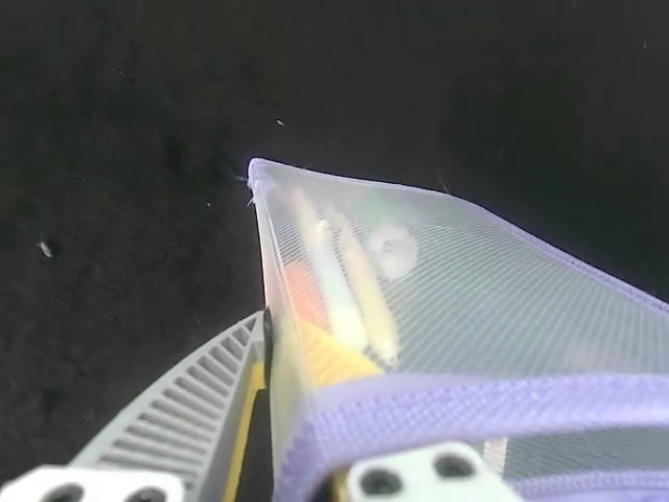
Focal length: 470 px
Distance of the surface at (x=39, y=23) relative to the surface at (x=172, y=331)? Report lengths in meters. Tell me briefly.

Estimated: 0.172 m.

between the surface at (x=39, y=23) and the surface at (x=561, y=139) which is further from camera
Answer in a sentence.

The surface at (x=561, y=139) is the more distant one.

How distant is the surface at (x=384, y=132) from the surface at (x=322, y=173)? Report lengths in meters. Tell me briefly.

Approximately 0.042 m.

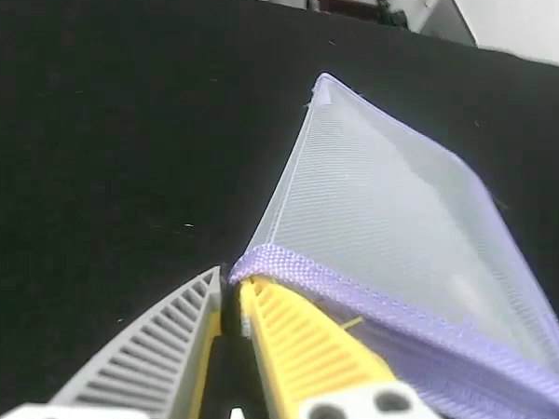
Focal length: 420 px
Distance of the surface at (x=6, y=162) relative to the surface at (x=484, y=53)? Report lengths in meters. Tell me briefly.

Estimated: 0.390 m.

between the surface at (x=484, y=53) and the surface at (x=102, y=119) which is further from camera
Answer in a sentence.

The surface at (x=484, y=53) is the more distant one.

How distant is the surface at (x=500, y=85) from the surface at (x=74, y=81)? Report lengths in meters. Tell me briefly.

Approximately 0.338 m.

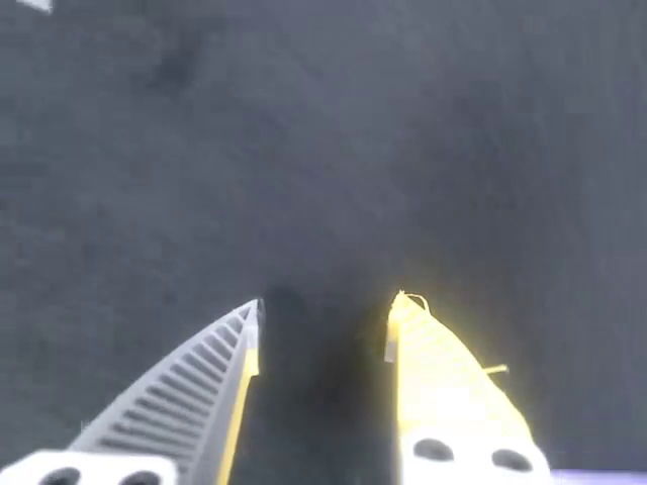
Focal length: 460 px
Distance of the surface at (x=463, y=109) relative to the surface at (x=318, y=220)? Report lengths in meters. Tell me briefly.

Estimated: 0.050 m.

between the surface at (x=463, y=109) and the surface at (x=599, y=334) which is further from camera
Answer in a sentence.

The surface at (x=599, y=334) is the more distant one.

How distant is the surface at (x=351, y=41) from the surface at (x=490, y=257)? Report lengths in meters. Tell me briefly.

Approximately 0.075 m.

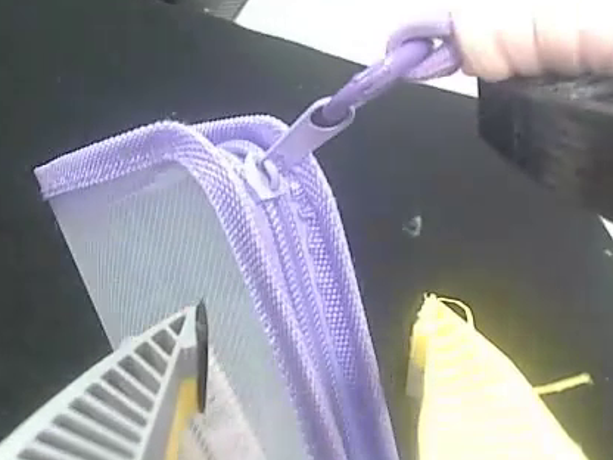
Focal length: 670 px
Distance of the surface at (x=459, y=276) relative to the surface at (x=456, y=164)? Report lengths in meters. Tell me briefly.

Estimated: 0.124 m.

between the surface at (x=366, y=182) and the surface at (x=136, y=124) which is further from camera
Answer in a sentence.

The surface at (x=366, y=182) is the more distant one.

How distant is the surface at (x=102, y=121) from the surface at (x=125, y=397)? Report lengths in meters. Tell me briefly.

Approximately 0.312 m.

